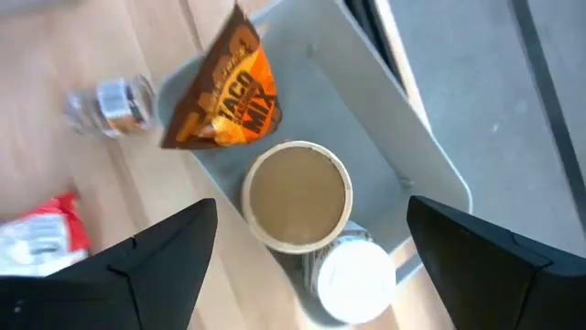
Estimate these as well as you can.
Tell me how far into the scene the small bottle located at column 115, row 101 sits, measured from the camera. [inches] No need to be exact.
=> 8 in
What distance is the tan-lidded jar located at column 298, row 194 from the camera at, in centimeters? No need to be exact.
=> 16 cm
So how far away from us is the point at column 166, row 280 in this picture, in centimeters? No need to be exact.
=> 7 cm
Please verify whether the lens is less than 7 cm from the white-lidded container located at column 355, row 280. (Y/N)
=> N
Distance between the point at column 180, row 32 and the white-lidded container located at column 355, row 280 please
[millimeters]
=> 241 mm
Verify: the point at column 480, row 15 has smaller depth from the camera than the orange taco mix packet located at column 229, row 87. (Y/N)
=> N
